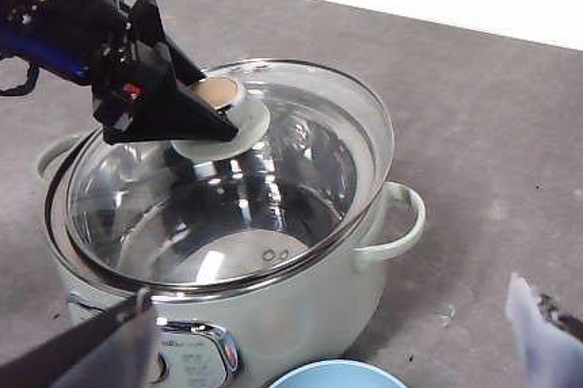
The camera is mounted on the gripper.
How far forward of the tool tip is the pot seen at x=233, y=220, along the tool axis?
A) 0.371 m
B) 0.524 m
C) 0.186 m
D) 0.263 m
A)
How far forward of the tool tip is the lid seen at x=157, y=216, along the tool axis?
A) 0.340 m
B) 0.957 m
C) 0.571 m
A)
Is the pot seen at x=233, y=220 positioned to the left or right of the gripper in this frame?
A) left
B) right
A)
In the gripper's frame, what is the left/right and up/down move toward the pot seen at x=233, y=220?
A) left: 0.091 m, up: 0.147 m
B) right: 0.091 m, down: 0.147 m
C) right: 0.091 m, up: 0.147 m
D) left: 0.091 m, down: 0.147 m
D)
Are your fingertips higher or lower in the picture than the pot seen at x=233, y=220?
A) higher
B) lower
B)
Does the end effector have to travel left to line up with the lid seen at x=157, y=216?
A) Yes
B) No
A)
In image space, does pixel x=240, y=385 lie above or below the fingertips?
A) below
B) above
A)
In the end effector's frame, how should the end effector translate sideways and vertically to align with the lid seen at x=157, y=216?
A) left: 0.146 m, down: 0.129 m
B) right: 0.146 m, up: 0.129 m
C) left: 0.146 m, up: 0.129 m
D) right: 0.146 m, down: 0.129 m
A)
